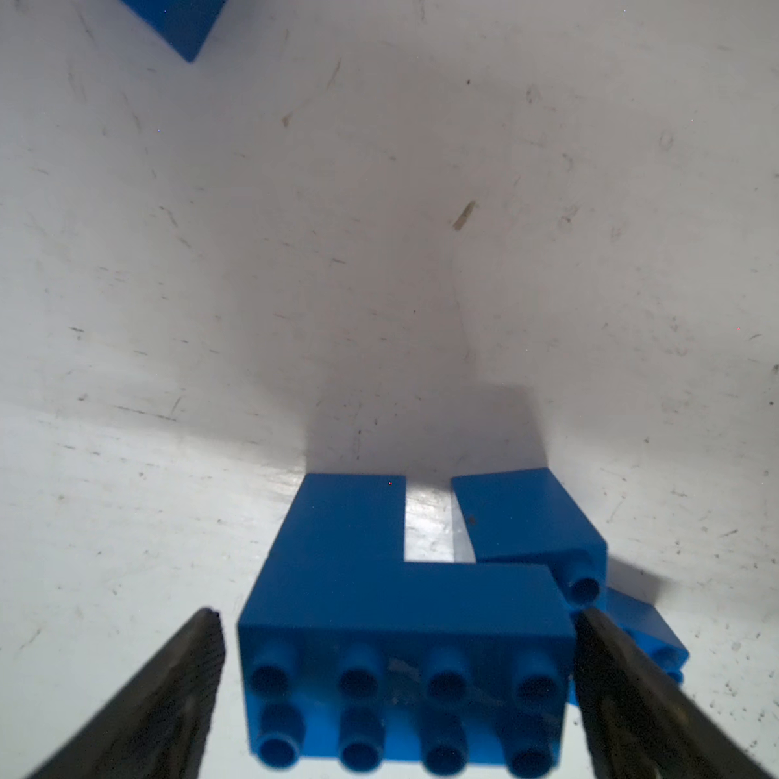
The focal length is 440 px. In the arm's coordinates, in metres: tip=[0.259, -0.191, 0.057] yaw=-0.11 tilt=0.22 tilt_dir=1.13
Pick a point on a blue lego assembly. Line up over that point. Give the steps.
Blue lego assembly: pixel (404, 661)
Going straight down, the gripper lands at: (394, 627)
Error right in the image ≈ 0.000 m
Error up in the image ≈ 0.006 m (measured in the arm's xy plane; from this camera angle, the point appears below the landing spot)
Image right, in the arm's axes = (cos(yaw), sin(yaw)) = (cos(-0.11), sin(-0.11)) = (0.994, -0.110)
Image up, in the arm's axes = (-sin(yaw), cos(yaw)) = (0.110, 0.994)
Move = error right × image right + error up × image up = 0.000 × (0.994, -0.110) + 0.006 × (0.110, 0.994) = (0.001, 0.006) m
Goal = tip + move = (0.259, -0.191) + (0.001, 0.006) = (0.260, -0.185) m
Length of the move = √(0.001² + 0.006²) = 0.006 m
Lined up to begin with (within 0.02 m)? 0.006 < 0.02, so yes
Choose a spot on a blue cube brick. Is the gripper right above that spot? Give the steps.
Blue cube brick: pixel (524, 520)
Going straight down, the gripper lands at: (394, 627)
Error right in the image ≈ 0.035 m
Error up in the image ≈ 0.011 m
Image right, in the arm's axes = (cos(yaw), sin(yaw)) = (cos(-0.11), sin(-0.11)) = (0.994, -0.110)
Image up, in the arm's axes = (-sin(yaw), cos(yaw)) = (0.110, 0.994)
Move = error right × image right + error up × image up = 0.035 × (0.994, -0.110) + 0.011 × (0.110, 0.994) = (0.036, 0.007) m
Goal = tip + move = (0.259, -0.191) + (0.036, 0.007) = (0.295, -0.184) m
Length of the move = √(0.036² + 0.007²) = 0.037 m
Lined up (within 0.02 m)? 0.037 ≥ 0.02, so no
